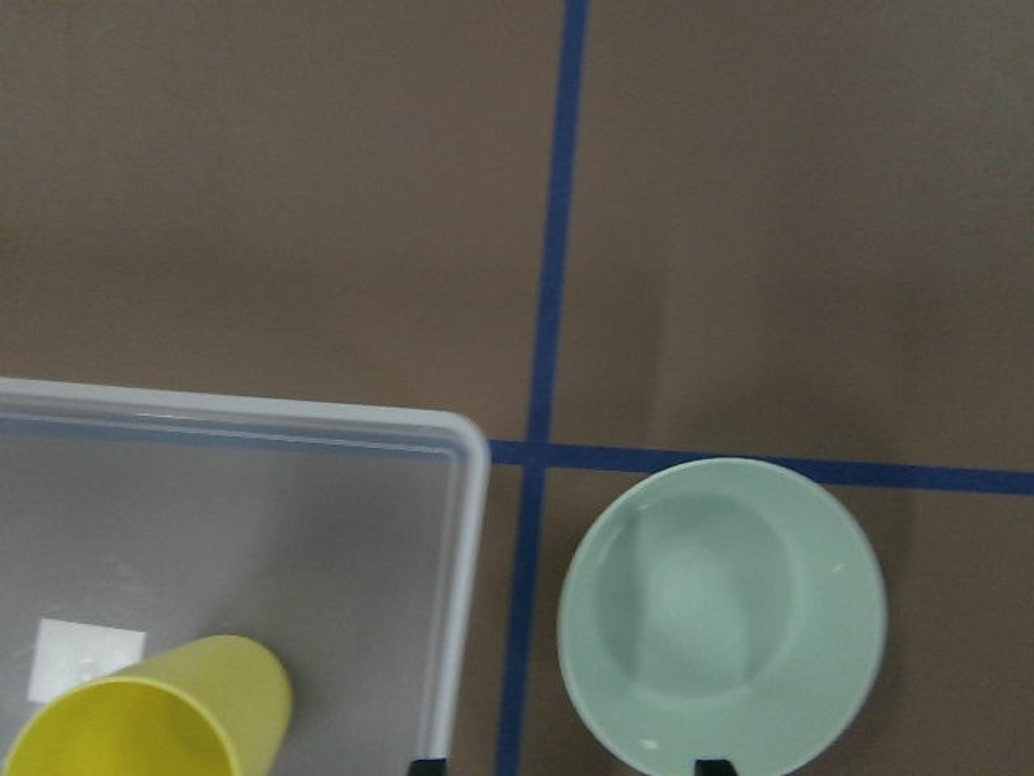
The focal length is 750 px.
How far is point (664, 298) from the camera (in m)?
0.321
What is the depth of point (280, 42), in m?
0.321
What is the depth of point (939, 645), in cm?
32.0
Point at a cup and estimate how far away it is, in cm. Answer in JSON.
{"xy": [202, 710], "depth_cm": 23.9}
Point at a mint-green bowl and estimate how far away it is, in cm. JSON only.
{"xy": [722, 605], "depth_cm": 31.7}
